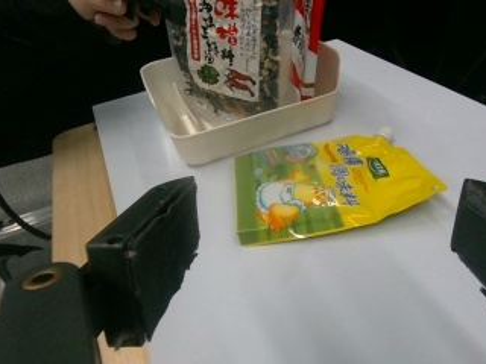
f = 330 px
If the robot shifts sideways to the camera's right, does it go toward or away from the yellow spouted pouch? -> toward
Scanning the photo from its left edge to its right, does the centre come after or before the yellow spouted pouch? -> before
